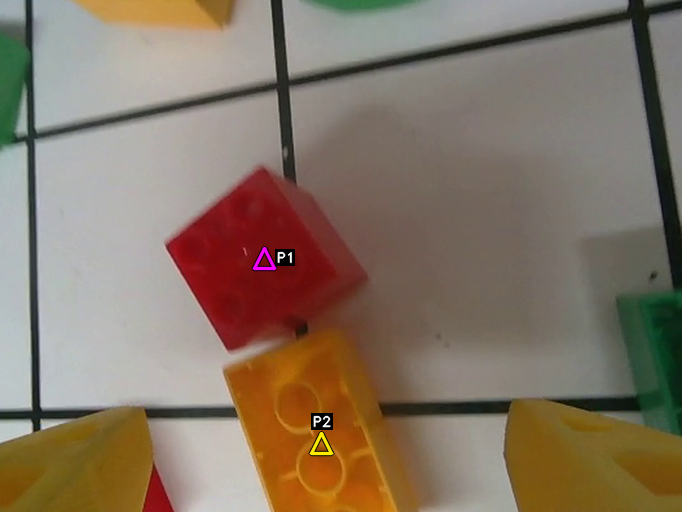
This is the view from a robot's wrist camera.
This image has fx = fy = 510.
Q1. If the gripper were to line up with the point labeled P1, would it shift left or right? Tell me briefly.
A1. Easy: left.

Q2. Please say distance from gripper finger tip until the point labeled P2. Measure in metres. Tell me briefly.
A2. Around 0.035 m to the point labeled P2.

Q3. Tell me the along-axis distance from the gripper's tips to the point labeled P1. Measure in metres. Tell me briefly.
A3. Estimated 0.036 m.

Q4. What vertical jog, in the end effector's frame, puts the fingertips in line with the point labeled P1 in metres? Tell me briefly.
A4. You need 0.016 m up.

